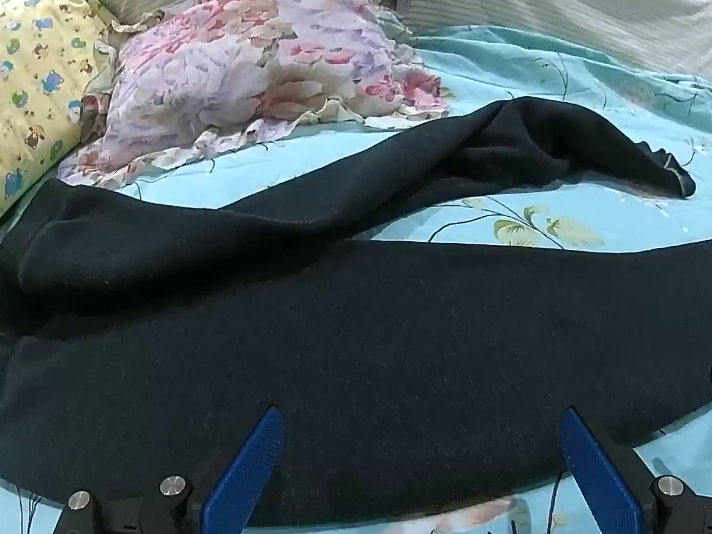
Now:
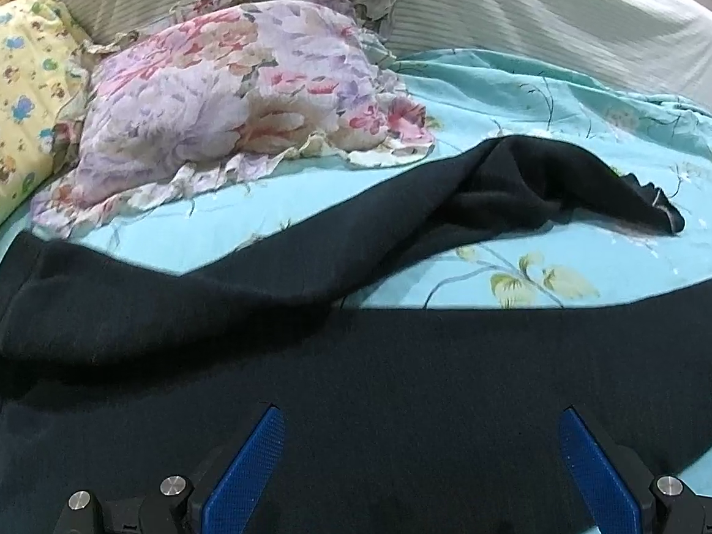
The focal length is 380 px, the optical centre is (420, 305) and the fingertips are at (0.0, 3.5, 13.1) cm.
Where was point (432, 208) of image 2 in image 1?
[439, 158]
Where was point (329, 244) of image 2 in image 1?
[335, 183]
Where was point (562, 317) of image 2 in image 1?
[564, 259]
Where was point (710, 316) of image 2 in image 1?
out of view
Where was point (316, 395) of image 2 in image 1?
[313, 316]
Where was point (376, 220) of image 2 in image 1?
[383, 165]
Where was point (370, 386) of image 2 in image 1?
[366, 309]
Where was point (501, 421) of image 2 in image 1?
[496, 348]
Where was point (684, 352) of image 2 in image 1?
[691, 302]
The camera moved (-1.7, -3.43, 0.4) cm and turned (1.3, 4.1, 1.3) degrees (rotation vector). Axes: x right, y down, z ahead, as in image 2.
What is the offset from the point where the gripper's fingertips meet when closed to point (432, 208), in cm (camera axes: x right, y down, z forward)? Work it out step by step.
Match in image 1: (439, 158)
Lens distortion: too large to triangulate
Depth by eye ~ 27.8 cm
Right of the camera = (x - centre x) * depth / focal length = (432 - 420) * 27.8 / 380 = 0.9 cm
Down from the camera = (y - centre y) * depth / focal length = (208 - 305) * 27.8 / 380 = -7.1 cm
From the fingertips = (right, down, depth) - fingertips = (0.9, -7.1, 27.8) - (0.0, 3.5, 13.1) = (0.9, -10.6, 14.7) cm
Between the fingers? no
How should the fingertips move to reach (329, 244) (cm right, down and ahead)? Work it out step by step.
Match in image 1: (335, 183)
Lens distortion: too large to triangulate
Depth by eye ~ 23.1 cm
Right of the camera ~ -5.7 cm
Down from the camera ~ -3.8 cm
From the fingertips = (right, down, depth) - fingertips = (-5.7, -3.8, 23.1) - (0.0, 3.5, 13.1) = (-5.7, -7.3, 10.0) cm
Between the fingers? no
